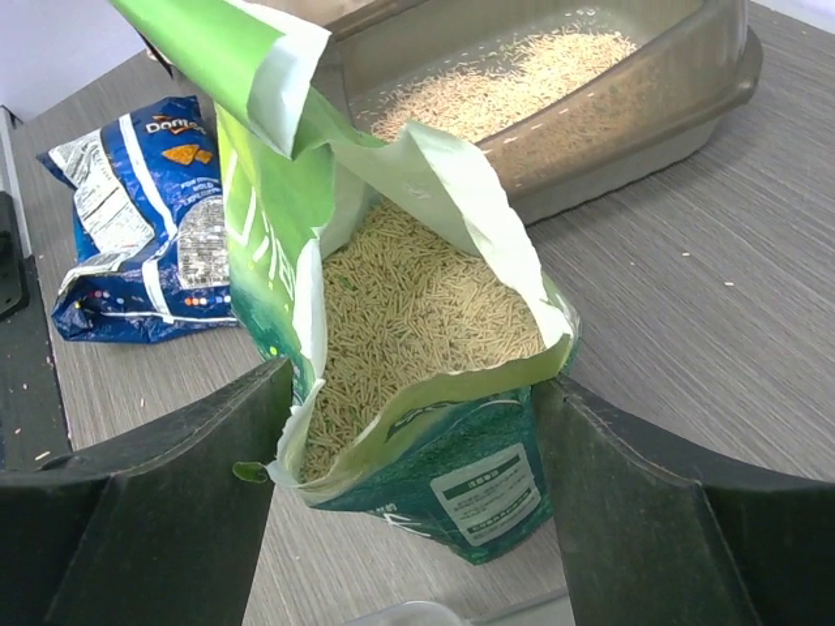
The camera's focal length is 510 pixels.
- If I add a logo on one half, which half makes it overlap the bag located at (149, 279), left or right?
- left
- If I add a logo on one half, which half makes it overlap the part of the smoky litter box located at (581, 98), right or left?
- right
